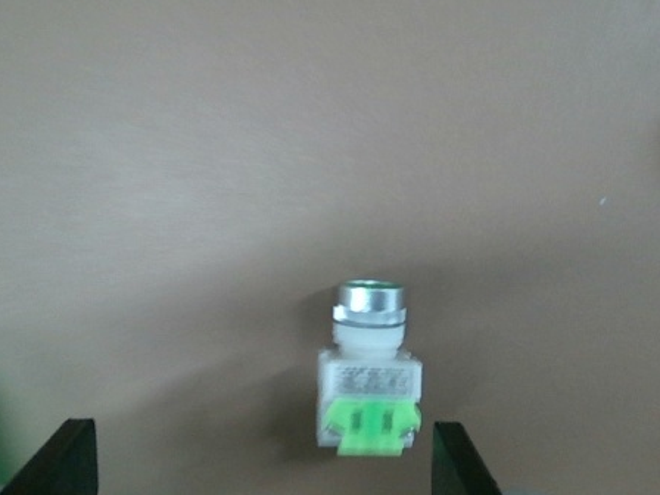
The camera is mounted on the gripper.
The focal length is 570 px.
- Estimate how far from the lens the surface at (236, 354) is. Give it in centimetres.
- 24.5 centimetres.
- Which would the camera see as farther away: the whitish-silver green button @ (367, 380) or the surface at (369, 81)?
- The surface at (369, 81).
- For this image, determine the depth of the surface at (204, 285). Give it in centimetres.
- 24.2 centimetres.
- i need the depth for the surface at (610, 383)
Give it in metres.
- 0.267 metres.
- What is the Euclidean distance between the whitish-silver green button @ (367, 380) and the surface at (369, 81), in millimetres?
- 125 millimetres.
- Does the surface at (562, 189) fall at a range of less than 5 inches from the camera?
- No.
